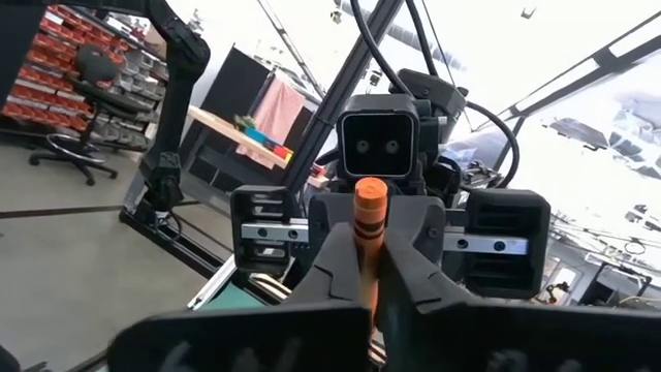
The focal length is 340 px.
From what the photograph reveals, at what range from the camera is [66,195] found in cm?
236.1

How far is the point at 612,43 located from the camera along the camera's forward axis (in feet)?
5.86

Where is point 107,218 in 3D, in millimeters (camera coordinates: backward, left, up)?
(-2383, 1629, -219)

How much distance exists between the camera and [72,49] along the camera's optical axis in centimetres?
288.4

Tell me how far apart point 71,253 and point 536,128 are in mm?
4451

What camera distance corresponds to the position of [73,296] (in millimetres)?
1558

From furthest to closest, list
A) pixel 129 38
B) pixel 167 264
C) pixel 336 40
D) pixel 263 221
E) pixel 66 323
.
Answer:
pixel 336 40, pixel 129 38, pixel 167 264, pixel 66 323, pixel 263 221

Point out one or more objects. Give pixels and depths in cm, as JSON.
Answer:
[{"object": "crayon end-on", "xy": [369, 223], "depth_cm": 9.2}]

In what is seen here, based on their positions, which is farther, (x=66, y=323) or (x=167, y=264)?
(x=167, y=264)

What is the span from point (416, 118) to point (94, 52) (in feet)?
12.02

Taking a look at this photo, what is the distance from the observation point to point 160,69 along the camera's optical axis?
3620 mm

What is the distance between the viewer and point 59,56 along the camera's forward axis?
281.8 centimetres

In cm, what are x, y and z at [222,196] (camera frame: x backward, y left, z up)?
(-306.0, 102.7, -8.1)

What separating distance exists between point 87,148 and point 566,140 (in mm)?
5028

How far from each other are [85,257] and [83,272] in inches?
5.82

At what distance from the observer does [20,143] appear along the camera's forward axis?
107.22 inches

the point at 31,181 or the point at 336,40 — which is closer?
the point at 31,181

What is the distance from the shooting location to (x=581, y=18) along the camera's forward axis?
108.81 inches
